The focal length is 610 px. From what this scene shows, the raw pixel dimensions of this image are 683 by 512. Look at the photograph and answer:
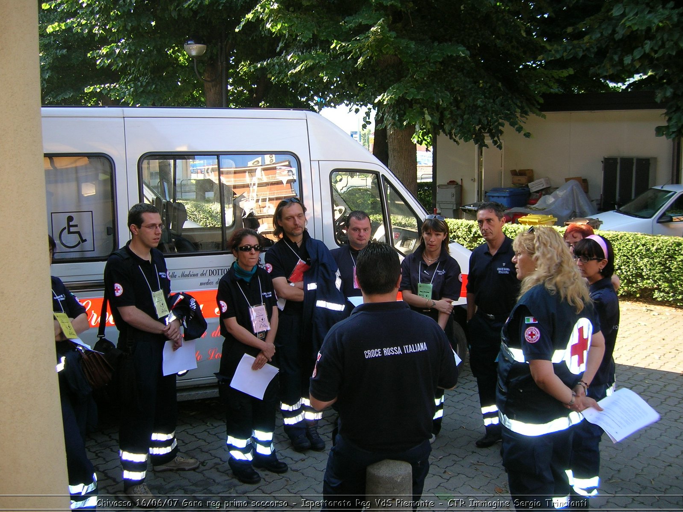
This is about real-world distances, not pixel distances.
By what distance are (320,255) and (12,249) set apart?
2.79m

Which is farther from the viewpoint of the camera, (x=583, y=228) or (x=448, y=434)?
(x=448, y=434)

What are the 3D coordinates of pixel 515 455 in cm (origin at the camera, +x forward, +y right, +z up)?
(329, 94, -107)

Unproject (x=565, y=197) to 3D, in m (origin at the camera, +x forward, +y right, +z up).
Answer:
(16.36, 5.99, 1.57)

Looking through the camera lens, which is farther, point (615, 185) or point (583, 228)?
point (615, 185)

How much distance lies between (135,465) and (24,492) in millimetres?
1758

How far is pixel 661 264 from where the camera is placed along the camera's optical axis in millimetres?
9856

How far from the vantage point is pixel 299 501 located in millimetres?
4317

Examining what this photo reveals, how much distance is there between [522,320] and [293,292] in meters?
2.10

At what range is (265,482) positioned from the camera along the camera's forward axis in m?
4.58

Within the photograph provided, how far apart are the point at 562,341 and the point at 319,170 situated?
3.12 meters

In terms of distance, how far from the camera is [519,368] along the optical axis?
3.36 metres

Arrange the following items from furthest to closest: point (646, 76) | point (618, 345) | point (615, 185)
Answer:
point (615, 185) > point (646, 76) > point (618, 345)

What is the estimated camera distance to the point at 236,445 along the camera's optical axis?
14.8ft

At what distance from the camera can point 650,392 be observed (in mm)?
6470

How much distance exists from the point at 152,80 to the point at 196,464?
11981 mm

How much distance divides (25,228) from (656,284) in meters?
9.90

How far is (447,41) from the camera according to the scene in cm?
1208

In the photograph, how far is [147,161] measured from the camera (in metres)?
5.20

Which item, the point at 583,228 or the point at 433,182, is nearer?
the point at 583,228

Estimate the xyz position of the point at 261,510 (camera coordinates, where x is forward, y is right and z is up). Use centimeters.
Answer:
(422, -55, -176)

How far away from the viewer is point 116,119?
16.8 ft

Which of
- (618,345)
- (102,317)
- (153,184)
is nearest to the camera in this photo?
(102,317)
